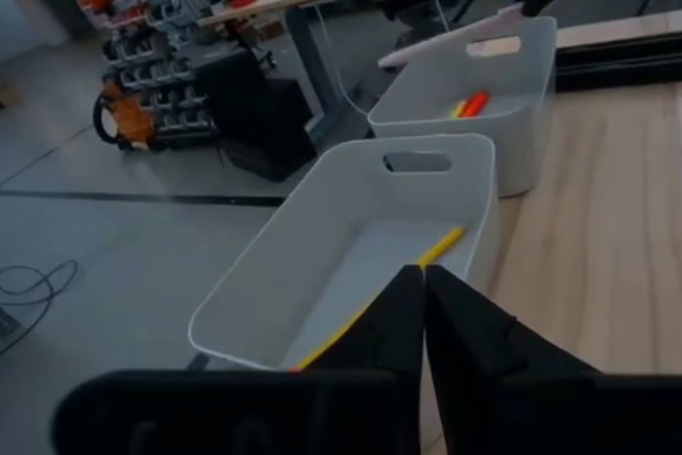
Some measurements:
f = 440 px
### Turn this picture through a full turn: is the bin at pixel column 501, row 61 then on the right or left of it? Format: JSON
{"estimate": "right"}

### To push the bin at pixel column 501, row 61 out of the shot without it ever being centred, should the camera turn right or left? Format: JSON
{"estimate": "left"}

